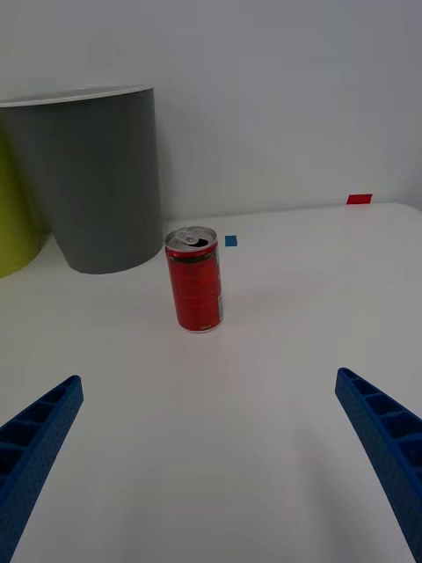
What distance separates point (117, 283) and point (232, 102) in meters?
0.34

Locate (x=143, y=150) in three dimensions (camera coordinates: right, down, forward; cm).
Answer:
(-8.1, -17.0, 44.0)

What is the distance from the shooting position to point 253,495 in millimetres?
228

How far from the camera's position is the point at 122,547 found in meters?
0.21

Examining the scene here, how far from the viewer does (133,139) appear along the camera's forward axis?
0.42 metres

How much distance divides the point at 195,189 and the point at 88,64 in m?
0.25

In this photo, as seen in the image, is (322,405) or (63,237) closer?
(322,405)

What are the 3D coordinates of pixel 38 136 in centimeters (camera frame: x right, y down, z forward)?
(-18.7, -16.3, 37.8)

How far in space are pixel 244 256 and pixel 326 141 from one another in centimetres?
25.7

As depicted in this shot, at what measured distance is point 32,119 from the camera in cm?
36.4

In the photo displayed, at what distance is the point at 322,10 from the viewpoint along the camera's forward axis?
1.565 ft

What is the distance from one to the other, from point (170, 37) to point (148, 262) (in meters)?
0.33

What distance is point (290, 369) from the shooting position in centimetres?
31.8

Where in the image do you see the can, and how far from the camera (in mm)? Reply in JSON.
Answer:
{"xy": [194, 280], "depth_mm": 332}

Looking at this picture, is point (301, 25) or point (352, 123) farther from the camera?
point (352, 123)

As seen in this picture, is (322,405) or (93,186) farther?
(93,186)

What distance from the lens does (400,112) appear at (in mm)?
553

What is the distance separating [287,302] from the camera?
1.329 ft
